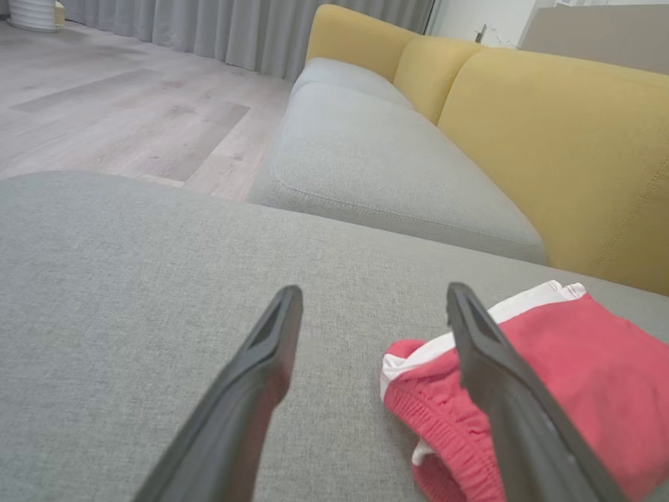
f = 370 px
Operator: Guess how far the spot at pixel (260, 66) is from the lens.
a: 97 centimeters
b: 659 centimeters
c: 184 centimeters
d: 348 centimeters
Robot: d: 348 centimeters
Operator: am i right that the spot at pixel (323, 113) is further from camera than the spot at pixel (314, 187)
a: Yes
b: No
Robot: a: Yes
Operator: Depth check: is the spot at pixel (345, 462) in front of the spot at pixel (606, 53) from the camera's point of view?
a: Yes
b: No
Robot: a: Yes
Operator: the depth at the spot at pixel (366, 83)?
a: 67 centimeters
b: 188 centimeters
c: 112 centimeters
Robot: b: 188 centimeters
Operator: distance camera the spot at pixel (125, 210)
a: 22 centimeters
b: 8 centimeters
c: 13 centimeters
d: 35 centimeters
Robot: d: 35 centimeters
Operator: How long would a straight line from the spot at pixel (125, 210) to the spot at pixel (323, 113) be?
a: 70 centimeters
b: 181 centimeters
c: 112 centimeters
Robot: a: 70 centimeters
